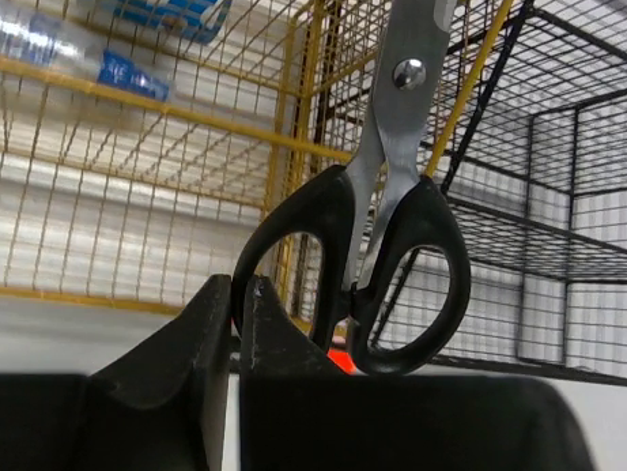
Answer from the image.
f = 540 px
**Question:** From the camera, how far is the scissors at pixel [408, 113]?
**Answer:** Approx. 0.123 m.

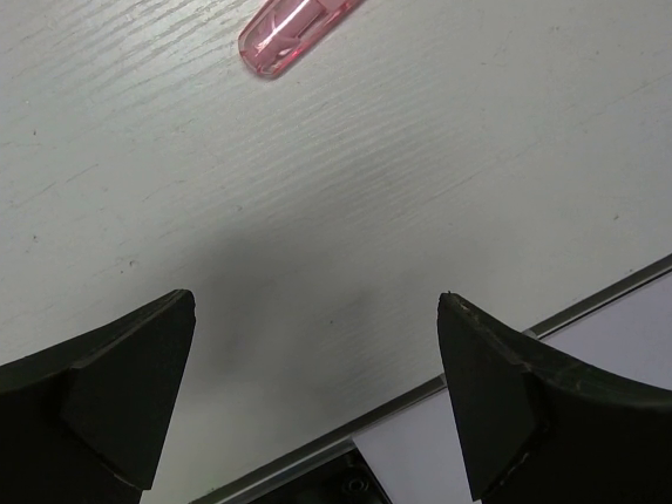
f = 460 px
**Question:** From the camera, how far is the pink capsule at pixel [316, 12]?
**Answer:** Approx. 0.181 m.

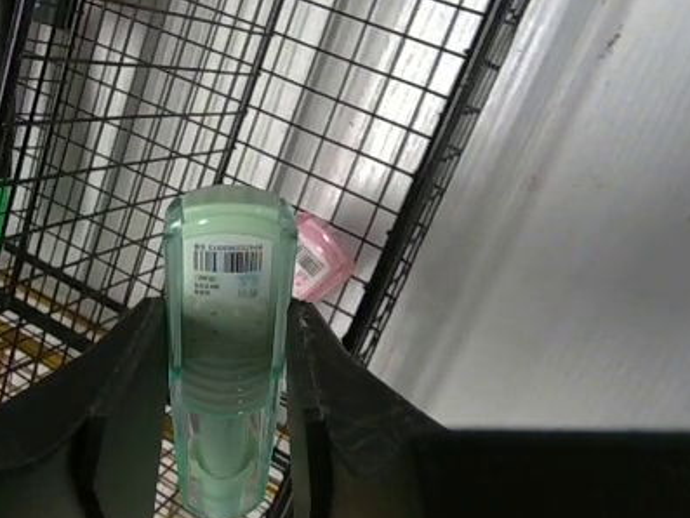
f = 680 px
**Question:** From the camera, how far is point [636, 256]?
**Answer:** Approx. 0.243 m.

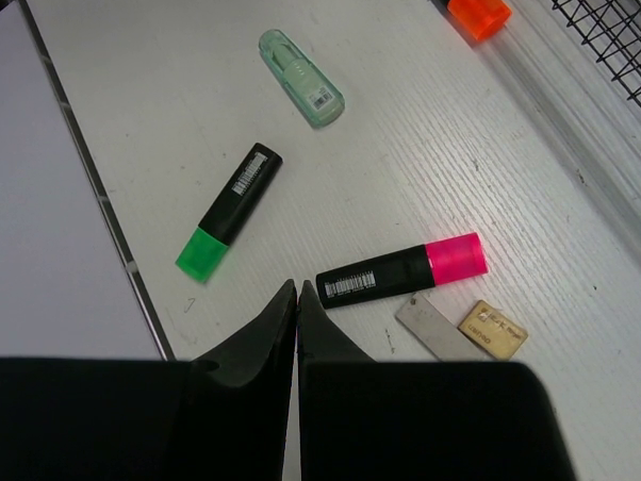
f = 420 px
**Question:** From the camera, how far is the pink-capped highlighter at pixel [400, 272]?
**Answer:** Approx. 0.257 m.

